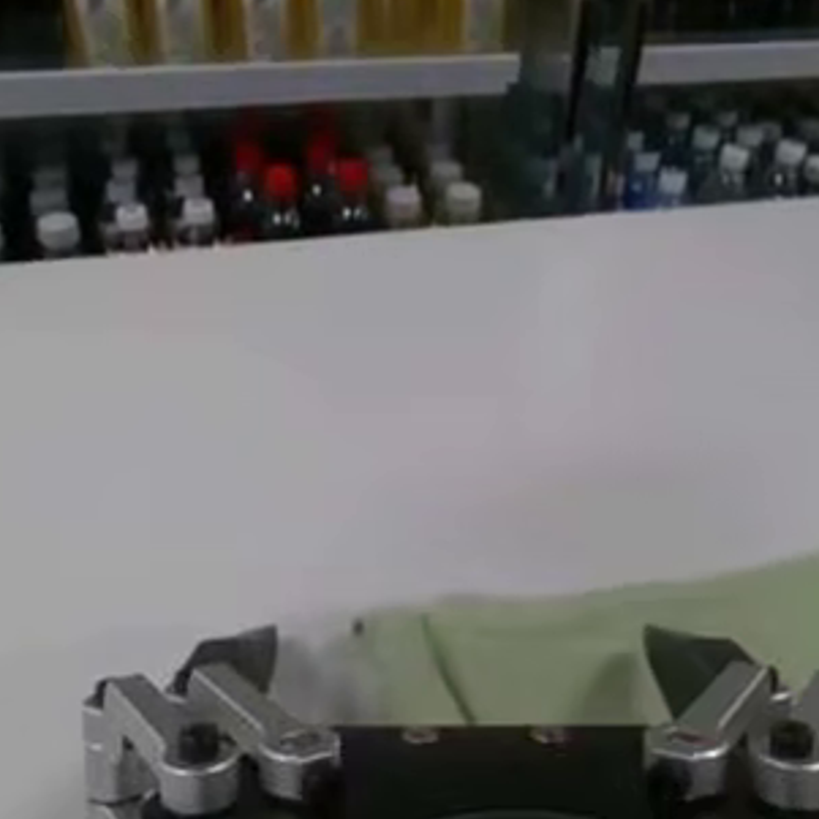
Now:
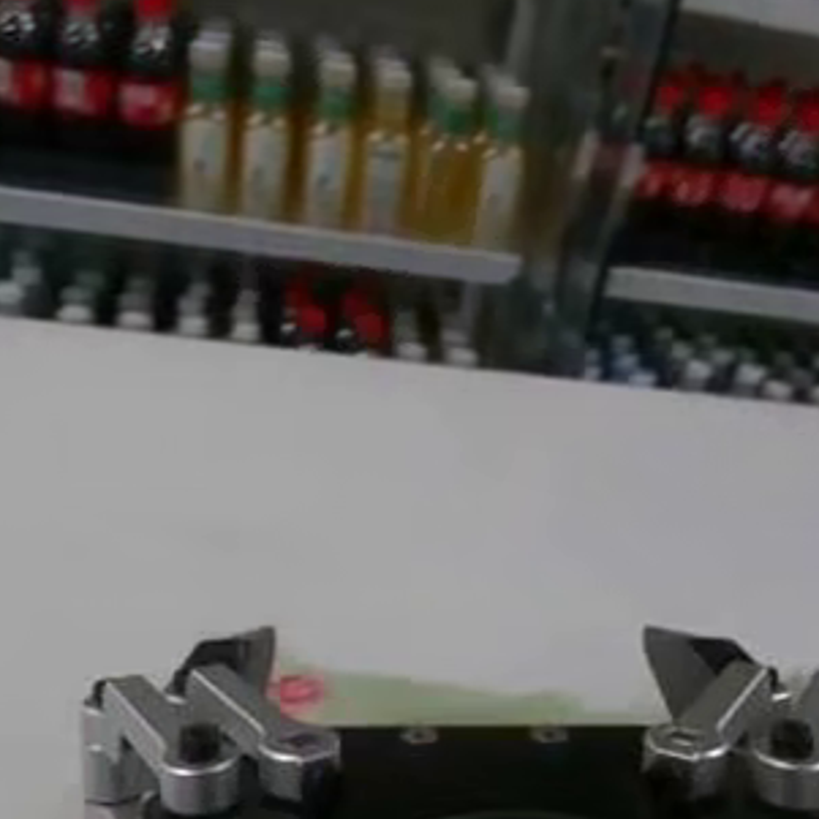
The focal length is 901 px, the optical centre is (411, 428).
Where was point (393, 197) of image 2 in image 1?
[352, 1]
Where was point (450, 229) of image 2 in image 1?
[427, 32]
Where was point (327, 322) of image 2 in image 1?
[295, 179]
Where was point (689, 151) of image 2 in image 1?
out of view
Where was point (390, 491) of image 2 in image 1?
[620, 451]
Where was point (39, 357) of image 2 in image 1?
out of view
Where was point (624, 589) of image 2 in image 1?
out of view
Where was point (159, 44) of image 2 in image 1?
out of view
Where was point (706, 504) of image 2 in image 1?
out of view
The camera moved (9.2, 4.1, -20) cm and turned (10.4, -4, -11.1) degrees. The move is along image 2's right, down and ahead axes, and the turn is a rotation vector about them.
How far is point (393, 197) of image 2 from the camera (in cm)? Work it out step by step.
Match in image 1: (352, 1)
Lens distortion: small
Without the rotation = (352, 1) rotated by (-10.4, 4, 11.1) degrees = (479, 189)
Shift in x = 479 - 393 = 86 px
Pixels from centre = 479 - 411 = 68 px
Depth = (focal length * move right - pixels from centre * move ahead) / shift = (901 * 9.2 - 68 * (-20)) / 86 = (8289.2 - (-1360)) / 86 = 9649.2 / 86 = 112.2 cm
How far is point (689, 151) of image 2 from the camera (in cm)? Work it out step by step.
Match in image 1: out of view, so can't triangulate
Depth: about 114.8 cm
